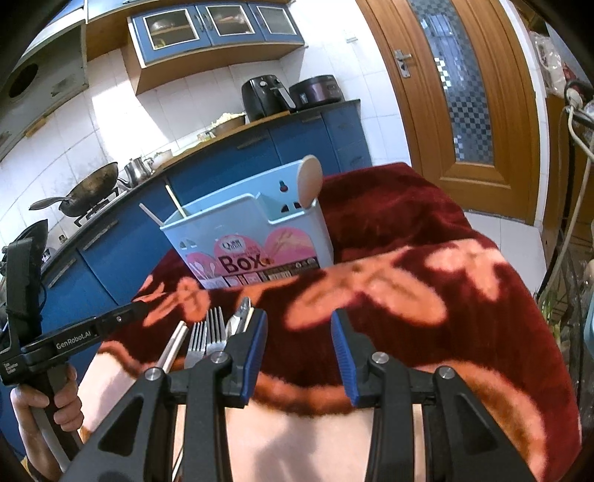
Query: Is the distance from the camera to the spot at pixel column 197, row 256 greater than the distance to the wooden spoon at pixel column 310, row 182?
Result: yes
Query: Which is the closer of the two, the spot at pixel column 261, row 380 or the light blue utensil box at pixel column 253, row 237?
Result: spot at pixel column 261, row 380
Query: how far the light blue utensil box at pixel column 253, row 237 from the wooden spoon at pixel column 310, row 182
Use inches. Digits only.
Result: 3.4
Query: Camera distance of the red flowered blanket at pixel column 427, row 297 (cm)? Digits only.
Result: 16.4
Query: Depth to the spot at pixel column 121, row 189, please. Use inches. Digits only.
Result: 34.0
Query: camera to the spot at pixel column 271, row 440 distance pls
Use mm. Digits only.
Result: 113
